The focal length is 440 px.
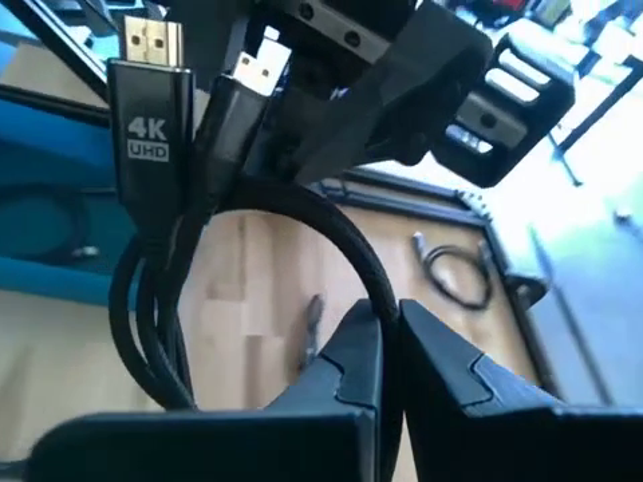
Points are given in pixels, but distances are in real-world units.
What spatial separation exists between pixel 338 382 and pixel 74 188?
0.54 meters

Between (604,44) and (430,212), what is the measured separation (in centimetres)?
232.0

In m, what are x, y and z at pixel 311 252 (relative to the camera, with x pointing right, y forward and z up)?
(-0.012, 0.597, -0.016)

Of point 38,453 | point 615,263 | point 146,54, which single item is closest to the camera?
point 38,453

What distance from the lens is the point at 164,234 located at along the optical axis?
0.376 feet

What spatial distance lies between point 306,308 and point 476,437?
49.3 cm

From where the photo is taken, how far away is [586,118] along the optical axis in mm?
2740

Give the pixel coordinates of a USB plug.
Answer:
[260, 64]

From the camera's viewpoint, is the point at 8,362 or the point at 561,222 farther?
the point at 561,222

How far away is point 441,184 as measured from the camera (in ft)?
2.57

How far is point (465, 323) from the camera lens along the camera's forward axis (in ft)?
2.02

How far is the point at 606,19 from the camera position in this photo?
2.33 meters

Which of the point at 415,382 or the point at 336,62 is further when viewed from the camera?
the point at 336,62

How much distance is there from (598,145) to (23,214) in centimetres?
382.1

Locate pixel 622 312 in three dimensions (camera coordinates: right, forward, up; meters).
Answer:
(1.626, 2.215, -0.388)

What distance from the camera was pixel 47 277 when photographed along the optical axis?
1.303ft

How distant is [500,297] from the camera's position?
673mm

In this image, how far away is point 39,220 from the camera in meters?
0.48
